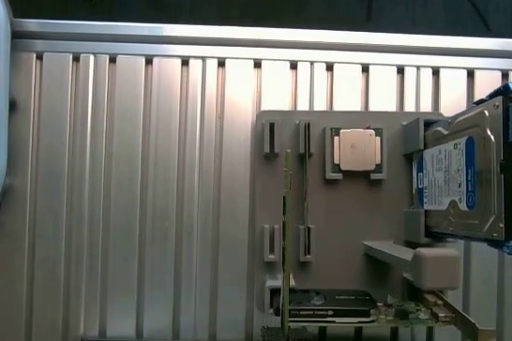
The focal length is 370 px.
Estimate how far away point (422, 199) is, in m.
0.37
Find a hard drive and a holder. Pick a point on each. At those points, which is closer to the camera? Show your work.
Hard drive: at (460, 182), depth: about 30.0 cm
Holder: at (380, 216), depth: about 39.8 cm
Depths: 30.0 < 39.8
Closer: hard drive
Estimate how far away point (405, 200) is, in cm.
39.9
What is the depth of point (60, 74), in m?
0.40
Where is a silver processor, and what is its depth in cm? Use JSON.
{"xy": [357, 150], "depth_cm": 38.4}
